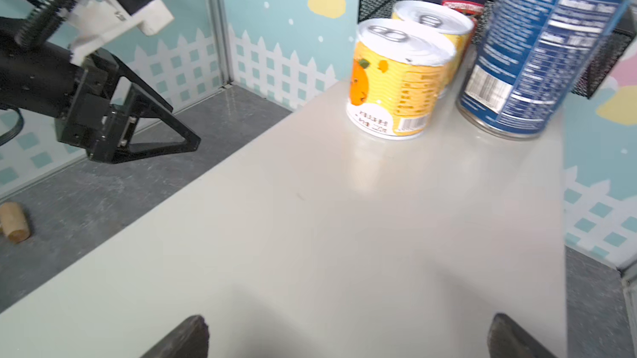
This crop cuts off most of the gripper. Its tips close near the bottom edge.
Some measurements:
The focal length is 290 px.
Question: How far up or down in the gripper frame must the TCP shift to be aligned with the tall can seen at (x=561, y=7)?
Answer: 0.093 m up

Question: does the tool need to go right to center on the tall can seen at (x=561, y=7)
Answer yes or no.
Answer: yes

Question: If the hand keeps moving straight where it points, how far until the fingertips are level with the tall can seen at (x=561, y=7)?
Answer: approx. 0.151 m

